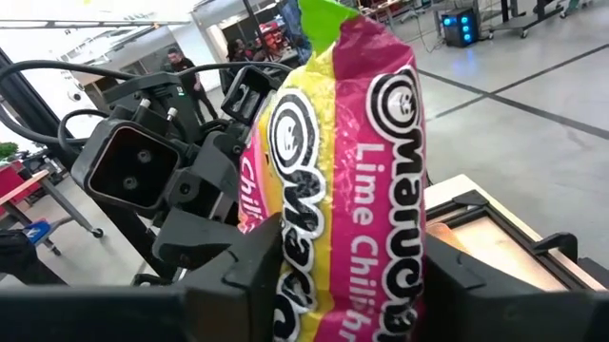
> In this picture, how far from the camera is pixel (143, 84)? Roughly is fine. Answer in a sentence.
It's about 23 cm away.
> Taking pixel (442, 296) as the reference, how far behind it is pixel (509, 198) in depth? Roughly is fine. Answer in a sentence.
Pixel (509, 198) is farther by 185 cm.
> Tell me the distance between pixel (509, 198) and pixel (185, 48). Roughly is fine. Answer in a sentence.
It comes to 501 cm.
> I'd like to know the distance between pixel (415, 256) and pixel (143, 84). Roughly is fine. Tell me briefly.
Estimated: 24 cm.
> What's the distance from my viewpoint to pixel (127, 96)? Roughly is fine. Answer in a sentence.
I'd say 23 cm.
> Please report the distance between the lens and pixel (46, 189). Roughly is fine. Tell me briefly.
329 cm or so.
> Now determine: pixel (185, 48) or pixel (415, 256), which is farther from the camera? Answer in a sentence.
Pixel (185, 48) is more distant.
> Kindly provide the distance between pixel (127, 96) and pixel (442, 296). Roughly is fine. Tell me briefly.
Best guess: 25 cm.
